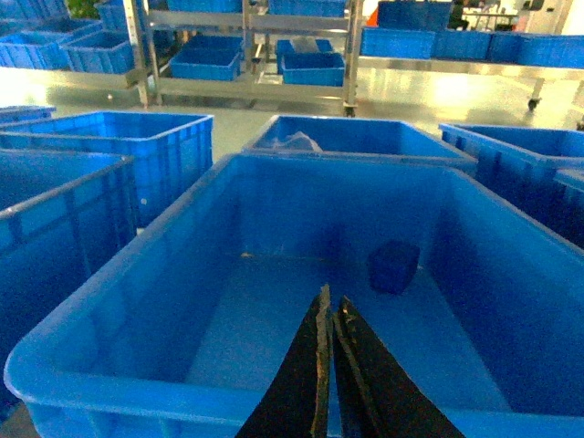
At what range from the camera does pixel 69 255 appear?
370 mm

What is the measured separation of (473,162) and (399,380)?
528mm

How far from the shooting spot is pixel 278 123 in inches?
35.62

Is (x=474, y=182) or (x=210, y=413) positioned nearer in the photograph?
(x=210, y=413)

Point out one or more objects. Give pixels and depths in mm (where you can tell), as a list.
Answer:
- steel rack (251, 56)
- large blue bin (137, 264): 227 mm

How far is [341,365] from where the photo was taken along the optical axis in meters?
0.084

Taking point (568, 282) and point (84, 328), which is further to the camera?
point (568, 282)

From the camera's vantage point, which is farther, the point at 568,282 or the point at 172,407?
the point at 568,282

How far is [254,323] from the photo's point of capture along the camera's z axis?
16.77 inches

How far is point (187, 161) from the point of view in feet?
2.591

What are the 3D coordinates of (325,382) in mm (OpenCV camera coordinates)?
(5, 29, 69)

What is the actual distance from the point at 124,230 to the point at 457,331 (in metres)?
0.429

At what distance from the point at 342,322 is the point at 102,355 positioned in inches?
6.23

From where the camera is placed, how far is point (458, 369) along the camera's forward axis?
0.374 m

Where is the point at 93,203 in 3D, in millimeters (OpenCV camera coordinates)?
(-229, -27, 407)

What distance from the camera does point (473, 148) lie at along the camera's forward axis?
0.758 metres

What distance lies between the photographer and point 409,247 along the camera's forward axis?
1.686 ft

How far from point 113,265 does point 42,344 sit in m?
0.067
